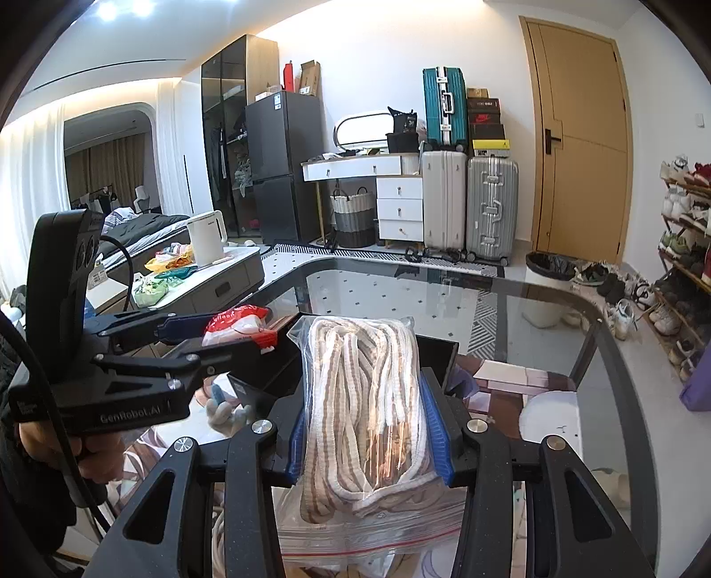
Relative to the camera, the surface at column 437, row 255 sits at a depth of 1908 mm.
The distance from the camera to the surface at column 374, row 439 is 94 mm.
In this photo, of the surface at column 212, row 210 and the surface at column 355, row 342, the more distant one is the surface at column 212, row 210.
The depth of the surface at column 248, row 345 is 160 mm.
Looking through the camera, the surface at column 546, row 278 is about 937 mm away.
